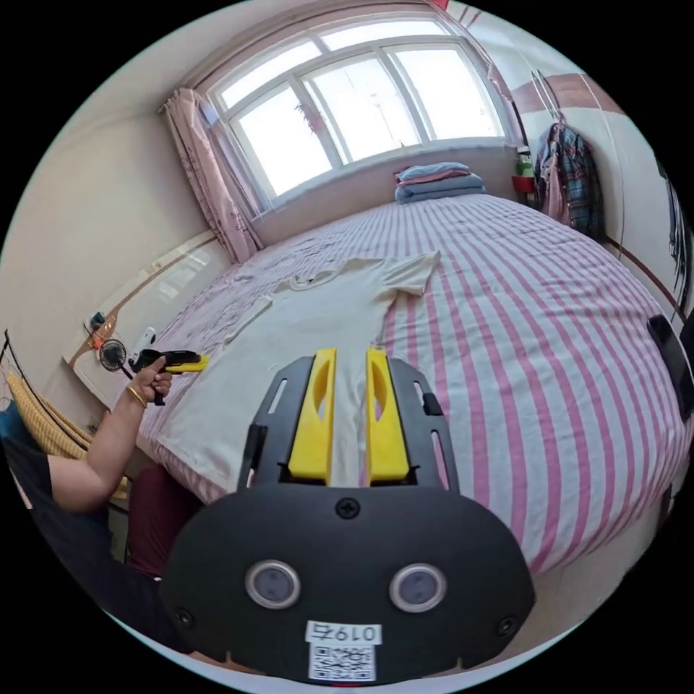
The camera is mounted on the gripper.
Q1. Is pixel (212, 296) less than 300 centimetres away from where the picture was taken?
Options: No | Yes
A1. Yes

